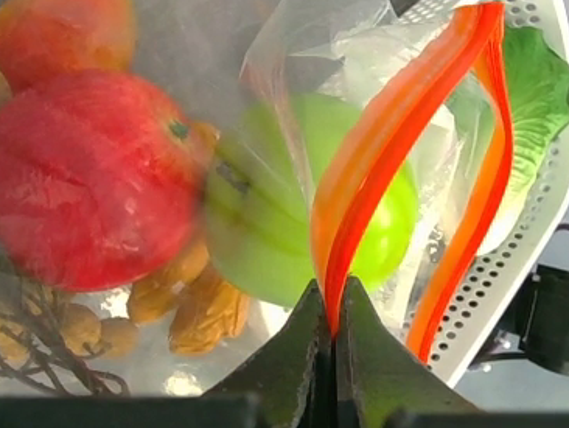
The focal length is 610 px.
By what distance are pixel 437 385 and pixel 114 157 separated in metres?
0.177

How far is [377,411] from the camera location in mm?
72

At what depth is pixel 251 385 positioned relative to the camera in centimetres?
8.5

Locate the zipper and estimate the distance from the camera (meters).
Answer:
[401,117], 0.137 meters

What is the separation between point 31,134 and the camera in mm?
233

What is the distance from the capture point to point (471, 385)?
0.653 meters

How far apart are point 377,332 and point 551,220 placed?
1.540 ft

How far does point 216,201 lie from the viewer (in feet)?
0.843

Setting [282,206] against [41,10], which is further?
[41,10]

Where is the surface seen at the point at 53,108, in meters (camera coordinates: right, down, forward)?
(-0.086, -0.040, 0.236)

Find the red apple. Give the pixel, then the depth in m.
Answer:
(90, 179), 0.231 m

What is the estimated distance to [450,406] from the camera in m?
0.076

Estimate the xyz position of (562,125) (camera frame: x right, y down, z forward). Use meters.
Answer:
(0.216, -0.069, 0.457)

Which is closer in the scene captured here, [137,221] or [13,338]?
[137,221]

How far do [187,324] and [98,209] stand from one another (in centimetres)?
7.1

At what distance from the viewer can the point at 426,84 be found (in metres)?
0.139

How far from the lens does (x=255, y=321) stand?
0.267 metres

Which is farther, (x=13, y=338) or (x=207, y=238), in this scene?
(x=13, y=338)

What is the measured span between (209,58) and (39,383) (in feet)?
0.632
